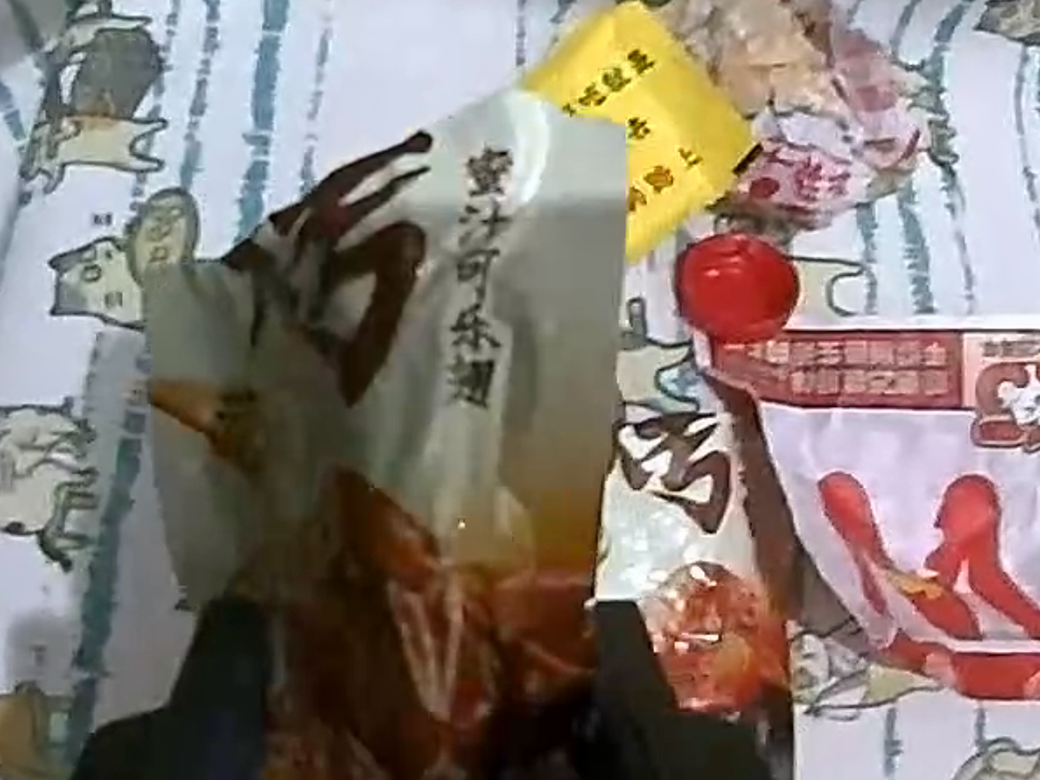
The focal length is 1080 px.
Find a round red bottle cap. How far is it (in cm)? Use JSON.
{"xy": [736, 289], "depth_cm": 26.1}
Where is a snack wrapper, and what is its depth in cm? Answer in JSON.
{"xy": [387, 392], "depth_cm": 10.6}
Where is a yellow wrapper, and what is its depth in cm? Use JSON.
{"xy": [619, 69], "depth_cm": 25.5}
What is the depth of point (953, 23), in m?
0.29
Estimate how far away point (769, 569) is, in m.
0.24
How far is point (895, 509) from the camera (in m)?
0.25
